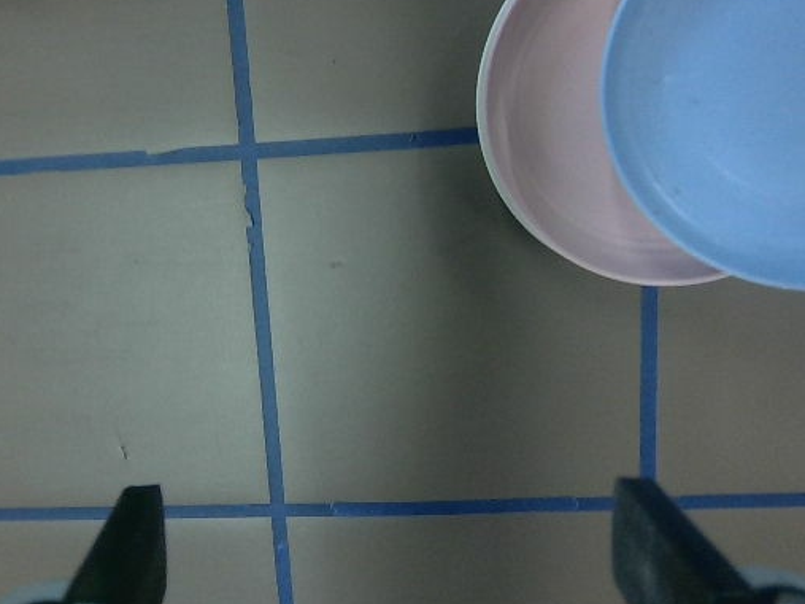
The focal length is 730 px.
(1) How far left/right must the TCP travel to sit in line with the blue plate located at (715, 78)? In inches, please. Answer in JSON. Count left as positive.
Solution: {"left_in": -8.2}
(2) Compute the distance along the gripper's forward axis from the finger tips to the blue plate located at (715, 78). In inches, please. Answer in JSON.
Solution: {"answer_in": 10.6}
